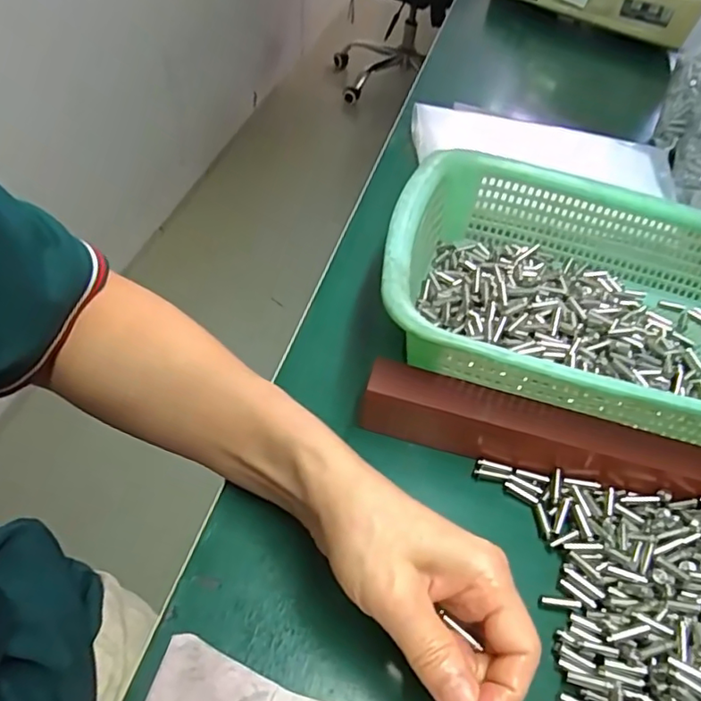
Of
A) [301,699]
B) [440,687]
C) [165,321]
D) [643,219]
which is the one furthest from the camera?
[643,219]

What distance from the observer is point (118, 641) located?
380mm

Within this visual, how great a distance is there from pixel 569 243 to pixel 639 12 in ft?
2.205

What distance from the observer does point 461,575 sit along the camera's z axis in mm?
207

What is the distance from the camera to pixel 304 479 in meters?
0.239

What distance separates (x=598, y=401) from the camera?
29.7 cm

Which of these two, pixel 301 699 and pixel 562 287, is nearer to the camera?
pixel 301 699

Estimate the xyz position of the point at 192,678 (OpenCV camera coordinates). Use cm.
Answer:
(-6.5, 13.6, 22.4)

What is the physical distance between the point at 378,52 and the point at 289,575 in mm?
2809

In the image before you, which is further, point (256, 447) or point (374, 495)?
point (256, 447)

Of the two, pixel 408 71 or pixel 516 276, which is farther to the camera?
pixel 408 71

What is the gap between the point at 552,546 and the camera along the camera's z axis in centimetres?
28.4

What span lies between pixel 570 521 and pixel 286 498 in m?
0.161

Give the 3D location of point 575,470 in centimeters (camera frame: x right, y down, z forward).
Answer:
(13.5, 7.2, 31.3)

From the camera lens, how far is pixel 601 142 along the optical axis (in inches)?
23.42

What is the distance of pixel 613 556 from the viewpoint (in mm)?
275

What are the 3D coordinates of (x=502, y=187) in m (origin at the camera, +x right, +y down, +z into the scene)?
(0.119, -0.123, 0.436)

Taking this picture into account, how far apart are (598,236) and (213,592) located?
38.4 centimetres

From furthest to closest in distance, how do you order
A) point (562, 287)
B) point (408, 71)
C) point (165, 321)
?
1. point (408, 71)
2. point (562, 287)
3. point (165, 321)

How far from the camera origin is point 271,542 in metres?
0.275

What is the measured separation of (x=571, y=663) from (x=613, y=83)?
3.296ft

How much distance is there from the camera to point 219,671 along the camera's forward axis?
0.226 m
